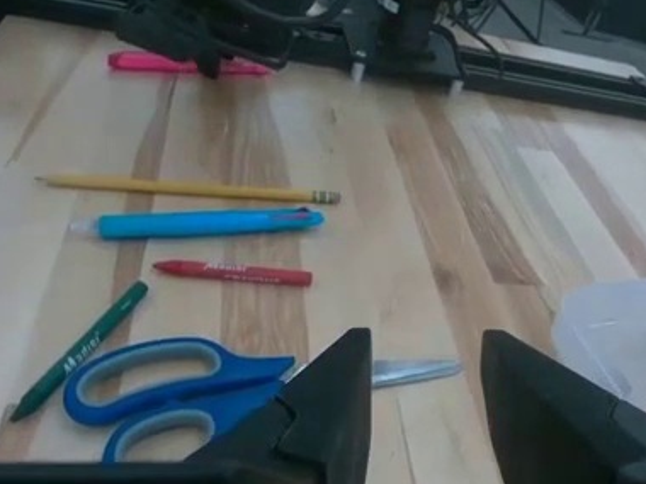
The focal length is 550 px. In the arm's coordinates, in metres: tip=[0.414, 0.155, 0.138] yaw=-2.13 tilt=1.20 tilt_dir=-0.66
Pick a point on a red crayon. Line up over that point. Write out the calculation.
Red crayon: pixel (175, 267)
Spot straight below the gripper: below the image
Gap right in the image ≈ -0.086 m
Gap up in the image ≈ 0.154 m
Image right, in the arm's axes = (cos(yaw), sin(yaw)) = (cos(-2.13), sin(-2.13)) = (-0.531, -0.848)
Image up, in the arm's axes = (-sin(yaw), cos(yaw)) = (0.848, -0.531)
Move = gap right × image right + gap up × image up = -0.086 × (-0.531, -0.848) + 0.154 × (0.848, -0.531) = (0.176, -0.009) m
New position = tip + move = (0.414, 0.155) + (0.176, -0.009) = (0.590, 0.146) m
Length of the move = √(0.176² + (-0.009)²) = 0.176 m
Lined up before the move (within 0.02 m)? 0.176 ≥ 0.02, so no
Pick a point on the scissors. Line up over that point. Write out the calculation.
Scissors: pixel (209, 401)
Spot straight below the gripper: below the image
Gap right in the image ≈ -0.048 m
Gap up in the image ≈ 0.070 m
Image right, in the arm's axes = (cos(yaw), sin(yaw)) = (cos(-2.13), sin(-2.13)) = (-0.531, -0.848)
Image up, in the arm's axes = (-sin(yaw), cos(yaw)) = (0.848, -0.531)
Move = gap right × image right + gap up × image up = -0.048 × (-0.531, -0.848) + 0.070 × (0.848, -0.531) = (0.085, 0.004) m
New position = tip + move = (0.414, 0.155) + (0.085, 0.004) = (0.499, 0.159) m
Length of the move = √(0.085² + 0.004²) = 0.085 m
Lined up before the move (within 0.02 m)? 0.085 ≥ 0.02, so no
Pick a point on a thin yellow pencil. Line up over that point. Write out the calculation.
Thin yellow pencil: pixel (85, 182)
Spot straight below the gripper: below the image
Gap right in the image ≈ -0.155 m
Gap up in the image ≈ 0.212 m
Image right, in the arm's axes = (cos(yaw), sin(yaw)) = (cos(-2.13), sin(-2.13)) = (-0.531, -0.848)
Image up, in the arm's axes = (-sin(yaw), cos(yaw)) = (0.848, -0.531)
Move = gap right × image right + gap up × image up = -0.155 × (-0.531, -0.848) + 0.212 × (0.848, -0.531) = (0.262, 0.019) m
New position = tip + move = (0.414, 0.155) + (0.262, 0.019) = (0.676, 0.174) m
Length of the move = √(0.262² + 0.019²) = 0.263 m
Lined up before the move (within 0.02 m)? 0.263 ≥ 0.02, so no
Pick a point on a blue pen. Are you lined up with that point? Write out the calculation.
Blue pen: pixel (255, 219)
Spot straight below the gripper: below the image
Gap right in the image ≈ -0.050 m
Gap up in the image ≈ 0.200 m
Image right, in the arm's axes = (cos(yaw), sin(yaw)) = (cos(-2.13), sin(-2.13)) = (-0.531, -0.848)
Image up, in the arm's axes = (-sin(yaw), cos(yaw)) = (0.848, -0.531)
Move = gap right × image right + gap up × image up = -0.050 × (-0.531, -0.848) + 0.200 × (0.848, -0.531) = (0.196, -0.064) m
New position = tip + move = (0.414, 0.155) + (0.196, -0.064) = (0.610, 0.091) m
Length of the move = √(0.196² + (-0.064)²) = 0.206 m
Lined up (within 0.02 m)? 0.206 ≥ 0.02, so no
